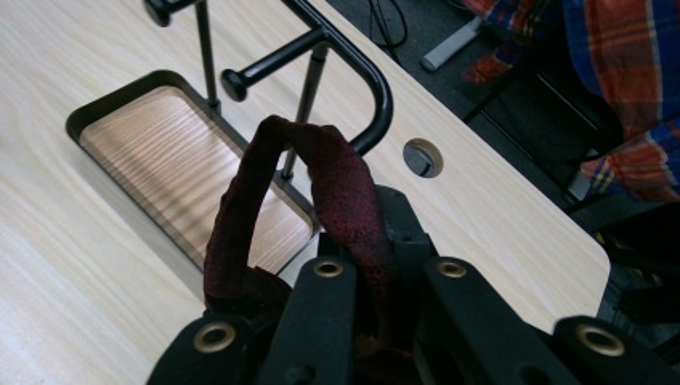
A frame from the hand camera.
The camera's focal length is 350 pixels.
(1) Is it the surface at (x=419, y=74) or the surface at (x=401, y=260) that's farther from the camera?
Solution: surface at (x=419, y=74)
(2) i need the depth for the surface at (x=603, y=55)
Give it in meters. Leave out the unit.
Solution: 0.75
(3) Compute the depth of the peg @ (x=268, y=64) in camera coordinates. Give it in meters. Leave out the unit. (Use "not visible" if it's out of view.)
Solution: 0.13
